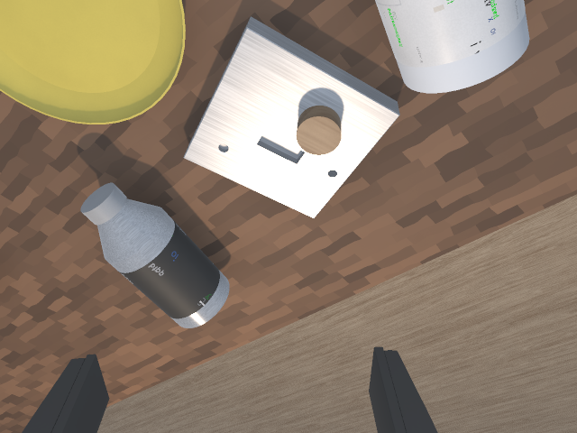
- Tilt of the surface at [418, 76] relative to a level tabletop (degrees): 48
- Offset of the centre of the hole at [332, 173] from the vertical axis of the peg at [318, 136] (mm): 39
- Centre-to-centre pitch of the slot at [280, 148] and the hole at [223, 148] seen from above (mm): 39
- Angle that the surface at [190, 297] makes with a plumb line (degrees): 55
